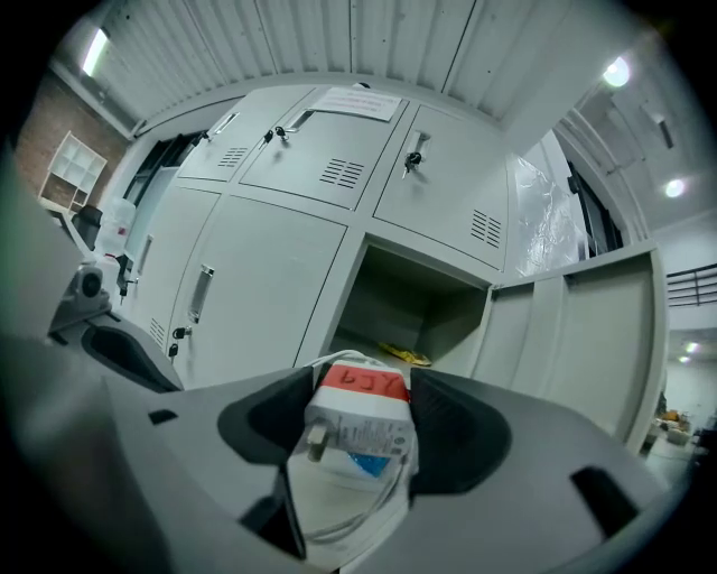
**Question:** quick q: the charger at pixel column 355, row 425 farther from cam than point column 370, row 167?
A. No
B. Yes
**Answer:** A

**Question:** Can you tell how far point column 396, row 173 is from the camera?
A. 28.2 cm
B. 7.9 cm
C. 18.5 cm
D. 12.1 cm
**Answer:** A

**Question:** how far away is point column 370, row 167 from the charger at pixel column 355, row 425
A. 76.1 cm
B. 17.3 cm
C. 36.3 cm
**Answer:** C

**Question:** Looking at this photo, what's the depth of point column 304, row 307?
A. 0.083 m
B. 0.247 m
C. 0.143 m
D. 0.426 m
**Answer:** B

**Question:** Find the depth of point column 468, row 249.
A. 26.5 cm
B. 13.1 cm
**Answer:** A

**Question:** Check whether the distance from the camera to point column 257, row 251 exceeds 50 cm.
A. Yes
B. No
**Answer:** B

